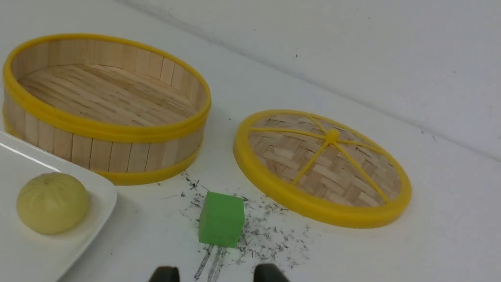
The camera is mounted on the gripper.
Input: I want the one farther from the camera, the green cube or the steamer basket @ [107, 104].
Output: the steamer basket
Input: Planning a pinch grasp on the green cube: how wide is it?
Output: approx. 39 millimetres
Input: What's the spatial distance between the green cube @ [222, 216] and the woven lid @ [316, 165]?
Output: approx. 166 millimetres
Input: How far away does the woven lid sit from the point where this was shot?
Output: approx. 499 millimetres
